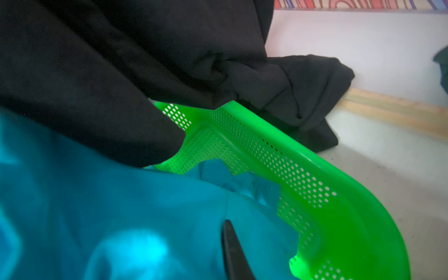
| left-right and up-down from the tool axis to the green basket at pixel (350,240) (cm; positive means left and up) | [-14.7, -8.1] |
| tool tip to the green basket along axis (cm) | 4.6 |
